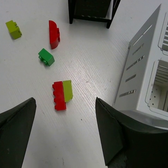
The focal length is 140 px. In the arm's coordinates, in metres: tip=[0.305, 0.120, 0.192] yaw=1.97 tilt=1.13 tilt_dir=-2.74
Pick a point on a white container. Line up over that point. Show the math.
White container: pixel (155, 70)
Where the gripper would land: (68, 111)
Error right in the image ≈ 0.133 m
Error up in the image ≈ 0.053 m
Image right, in the arm's axes = (cos(yaw), sin(yaw)) = (cos(1.97), sin(1.97)) = (-0.389, 0.921)
Image up, in the arm's axes = (-sin(yaw), cos(yaw)) = (-0.921, -0.389)
Move = error right × image right + error up × image up = 0.133 × (-0.389, 0.921) + 0.053 × (-0.921, -0.389) = (-0.101, 0.102) m
Target = tip + move = (0.305, 0.120) + (-0.101, 0.102) = (0.204, 0.222) m
Length of the move = √((-0.101)² + 0.102²) = 0.144 m
Lined up already (within 0.02 m)? 0.144 ≥ 0.02, so no
